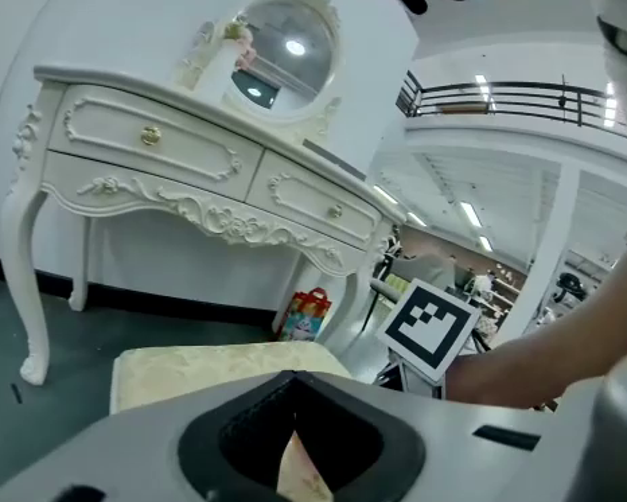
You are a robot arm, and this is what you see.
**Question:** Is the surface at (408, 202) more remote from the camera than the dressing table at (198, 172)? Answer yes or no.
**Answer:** yes

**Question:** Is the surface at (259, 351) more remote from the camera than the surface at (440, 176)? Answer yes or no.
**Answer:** no

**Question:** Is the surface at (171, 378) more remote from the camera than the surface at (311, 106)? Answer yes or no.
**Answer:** no

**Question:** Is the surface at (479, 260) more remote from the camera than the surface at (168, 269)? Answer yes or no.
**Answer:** yes

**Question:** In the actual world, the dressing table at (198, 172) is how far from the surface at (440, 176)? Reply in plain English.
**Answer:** Somewhere around 482.3 centimetres.

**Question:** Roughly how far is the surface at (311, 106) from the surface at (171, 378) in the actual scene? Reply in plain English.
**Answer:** Just about 95.0 centimetres.

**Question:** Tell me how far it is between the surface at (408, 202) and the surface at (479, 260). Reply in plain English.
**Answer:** Around 298.7 centimetres, point to point.

